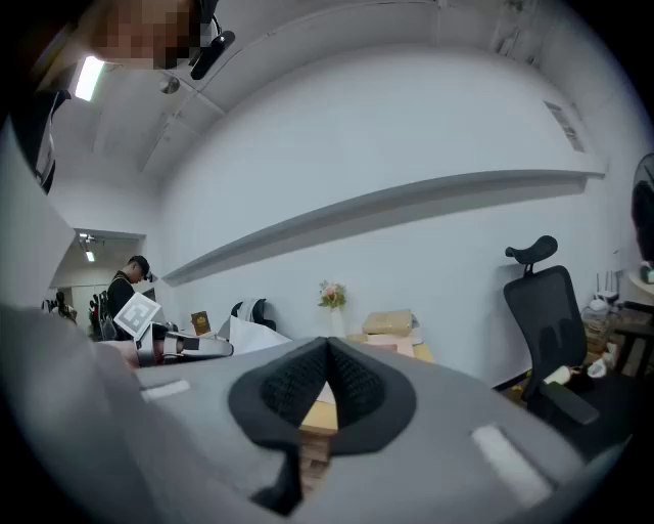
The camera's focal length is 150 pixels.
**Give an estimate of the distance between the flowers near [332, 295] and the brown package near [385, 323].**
About 0.304 m

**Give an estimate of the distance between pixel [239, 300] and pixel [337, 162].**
About 1.276 m

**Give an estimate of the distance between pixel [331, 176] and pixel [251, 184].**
About 0.599 m

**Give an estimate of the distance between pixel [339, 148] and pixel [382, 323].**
About 0.969 m

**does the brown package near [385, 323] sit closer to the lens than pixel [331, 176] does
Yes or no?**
Yes

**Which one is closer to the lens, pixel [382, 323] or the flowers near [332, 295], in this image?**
Pixel [382, 323]

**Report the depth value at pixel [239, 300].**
About 1.194 m

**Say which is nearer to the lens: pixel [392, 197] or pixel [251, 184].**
Pixel [392, 197]

